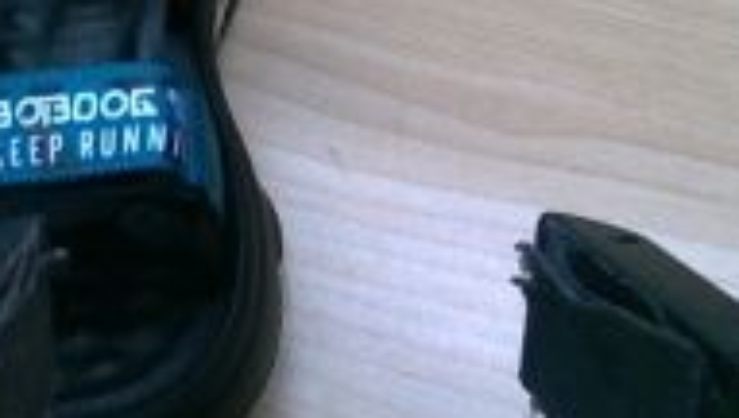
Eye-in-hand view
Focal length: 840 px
the spot at (501, 265) vs the spot at (578, 323) depth delta ... 9.5 cm.
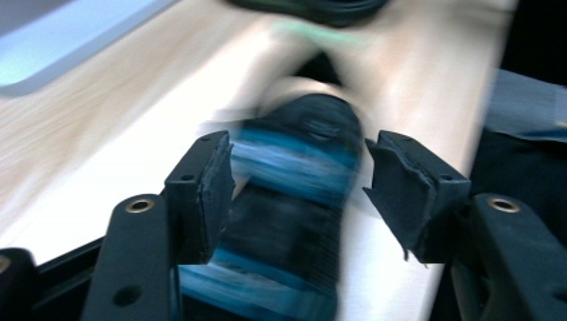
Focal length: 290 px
the spot at (388, 40) vs the spot at (78, 217) depth delta ... 12.7 cm.
